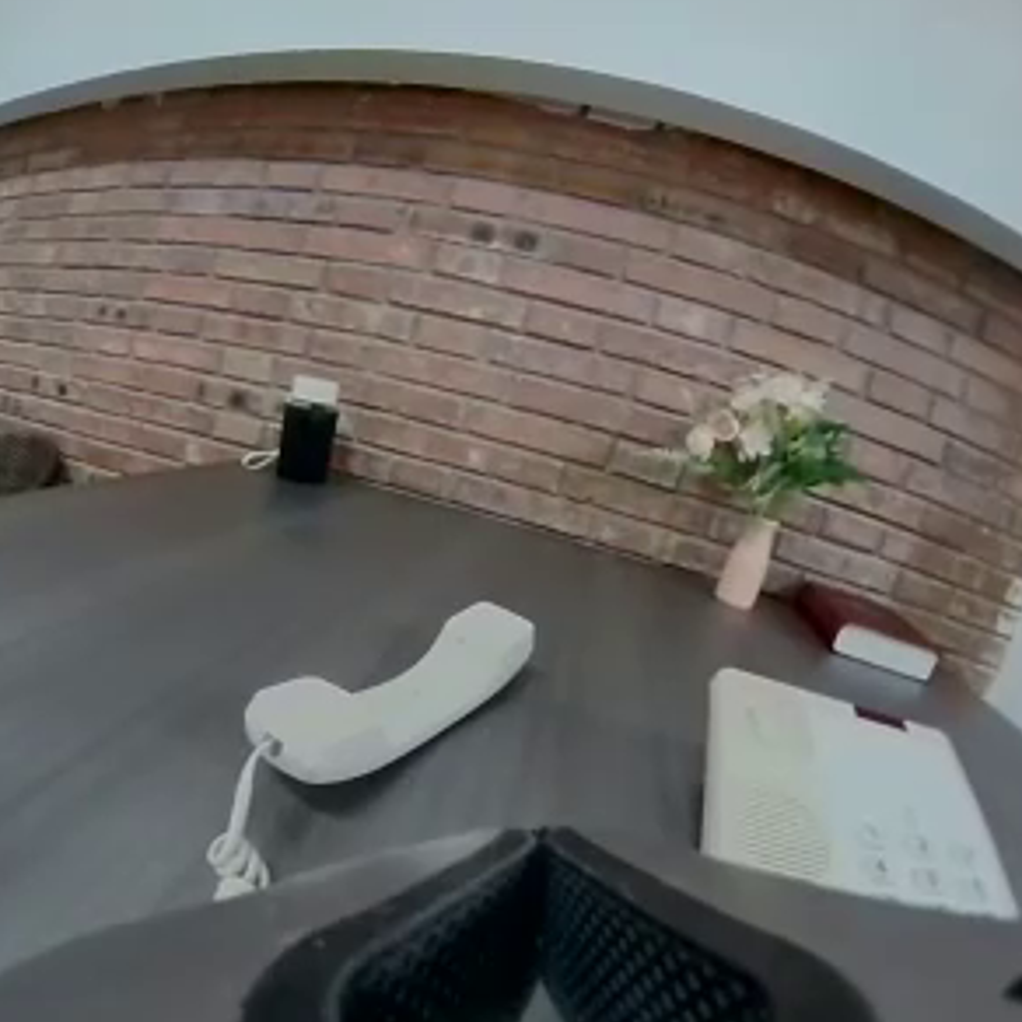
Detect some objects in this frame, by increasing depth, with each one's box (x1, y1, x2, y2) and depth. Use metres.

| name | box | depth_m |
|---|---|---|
| white telephone handset | [206, 602, 536, 900] | 0.198 |
| white telephone base | [700, 668, 1018, 920] | 0.227 |
| dark red book | [794, 581, 938, 682] | 0.621 |
| flower vase | [714, 518, 780, 609] | 0.717 |

